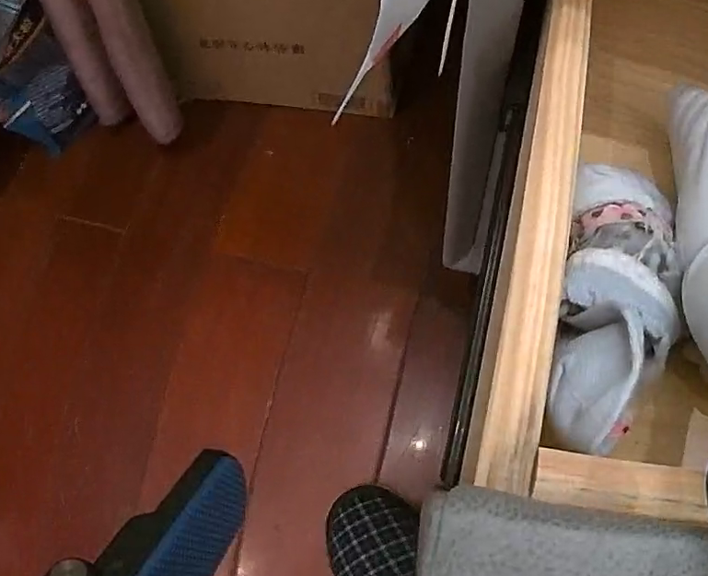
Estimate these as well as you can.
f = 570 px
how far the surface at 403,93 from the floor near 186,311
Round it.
Approximately 35 cm
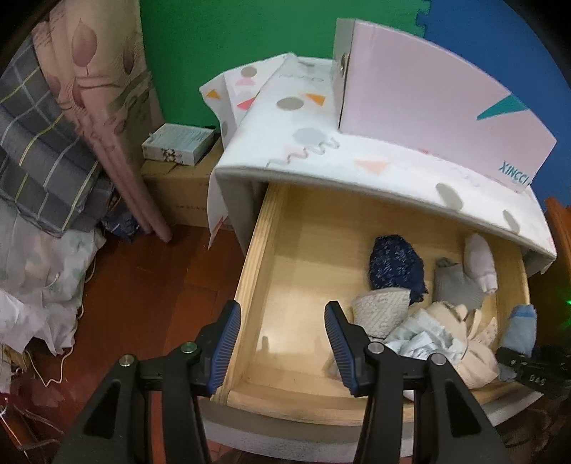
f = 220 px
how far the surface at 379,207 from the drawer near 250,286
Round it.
Approximately 24 cm
